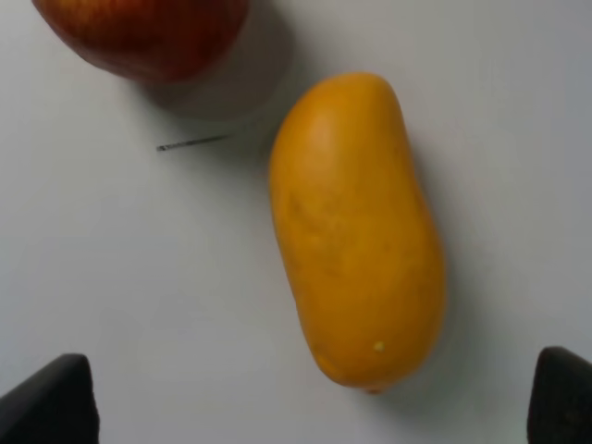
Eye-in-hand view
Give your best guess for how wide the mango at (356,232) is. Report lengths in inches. approx. 2.4 in
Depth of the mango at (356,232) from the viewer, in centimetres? approx. 20.4 cm
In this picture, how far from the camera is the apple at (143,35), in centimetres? approx. 19.3 cm
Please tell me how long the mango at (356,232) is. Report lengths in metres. approx. 0.118 m
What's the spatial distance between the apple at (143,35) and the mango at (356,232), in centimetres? approx. 10.0 cm
